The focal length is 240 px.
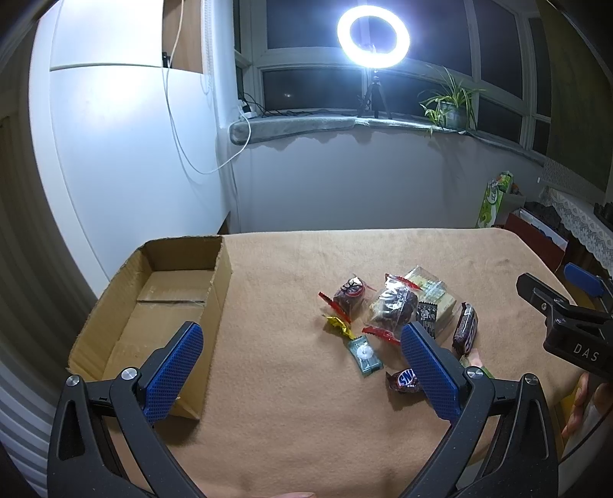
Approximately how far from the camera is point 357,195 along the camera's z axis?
0.84 m

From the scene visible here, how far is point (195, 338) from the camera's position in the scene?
99mm

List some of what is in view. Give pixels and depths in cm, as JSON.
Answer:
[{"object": "tan tablecloth", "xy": [291, 413], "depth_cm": 19.1}, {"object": "white cabinet", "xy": [127, 160], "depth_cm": 29.1}, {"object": "dark cake pack", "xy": [392, 304], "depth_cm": 22.9}, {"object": "open cardboard box", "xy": [160, 302], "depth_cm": 30.9}]

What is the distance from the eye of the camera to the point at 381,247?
0.41 meters

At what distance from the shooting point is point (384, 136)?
2.330 ft

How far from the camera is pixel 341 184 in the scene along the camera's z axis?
2.668 ft

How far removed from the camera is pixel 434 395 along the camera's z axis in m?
0.07

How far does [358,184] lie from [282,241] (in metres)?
0.50

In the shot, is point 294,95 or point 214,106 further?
point 294,95

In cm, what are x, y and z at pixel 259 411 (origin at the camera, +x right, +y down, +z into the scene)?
(-4.1, 15.5, 19.3)

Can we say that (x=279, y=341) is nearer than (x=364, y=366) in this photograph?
No

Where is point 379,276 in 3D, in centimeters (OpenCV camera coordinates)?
(12.0, 3.4, 35.0)

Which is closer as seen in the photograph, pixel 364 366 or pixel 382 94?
pixel 364 366

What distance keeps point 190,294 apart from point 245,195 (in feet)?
1.93

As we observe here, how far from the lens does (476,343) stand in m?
0.23

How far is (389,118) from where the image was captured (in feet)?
2.31

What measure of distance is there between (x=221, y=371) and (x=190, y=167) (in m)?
0.51

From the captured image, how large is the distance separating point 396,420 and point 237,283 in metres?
0.28
